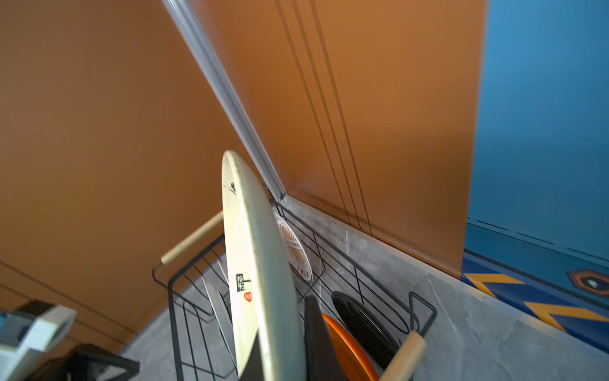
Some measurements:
Am I right that point column 430, row 105 is closer to the camera than point column 148, row 365, or not? Answer: Yes.
If I'm looking through this camera, how far away is point column 415, row 178? [cm] Answer: 36.8
is point column 177, row 156 further away than 26 centimeters from cam Answer: Yes.
Depth-wise, point column 149, row 369 or point column 375, row 135: which comes first? Answer: point column 375, row 135
How far away does point column 44, row 210 sit from the point where this was shot? [cm] Answer: 49.1
how far is it point column 430, row 105 to point column 177, row 156
[cm] Answer: 63.9
distance point column 149, row 369 and point column 415, row 178
[cm] Answer: 76.6
Can you estimate how far point column 44, row 210 is from point column 375, row 135? [cm] Answer: 74.1
